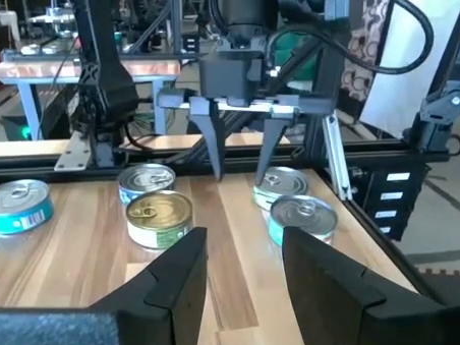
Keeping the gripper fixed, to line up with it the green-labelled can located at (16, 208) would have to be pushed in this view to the right.
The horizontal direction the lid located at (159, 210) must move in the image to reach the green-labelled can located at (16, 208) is left.
